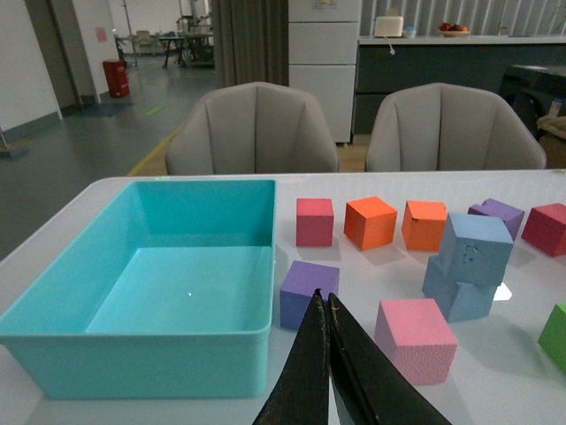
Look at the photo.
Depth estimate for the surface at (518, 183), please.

809 mm.

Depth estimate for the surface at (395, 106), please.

1010 mm.

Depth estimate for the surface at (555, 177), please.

837 mm.

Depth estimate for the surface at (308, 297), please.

390 mm.

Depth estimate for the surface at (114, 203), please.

512 mm.

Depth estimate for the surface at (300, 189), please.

792 mm.

